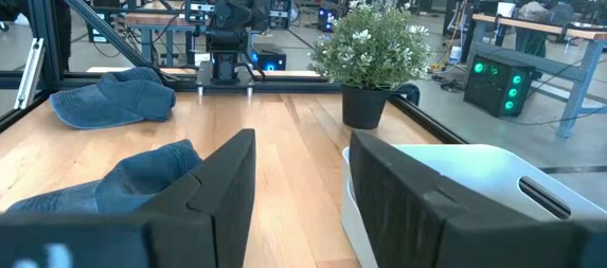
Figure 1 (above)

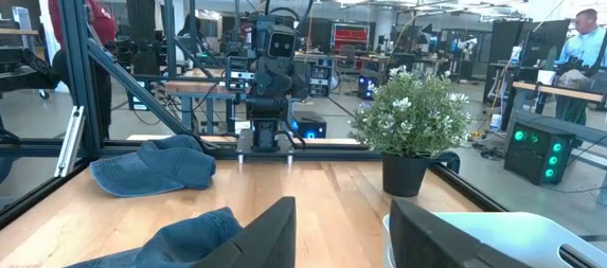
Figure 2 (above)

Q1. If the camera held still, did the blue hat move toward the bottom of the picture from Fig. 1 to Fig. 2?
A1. Yes.

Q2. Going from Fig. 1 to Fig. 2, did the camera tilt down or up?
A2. Up.

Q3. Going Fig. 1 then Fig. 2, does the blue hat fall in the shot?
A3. Yes.

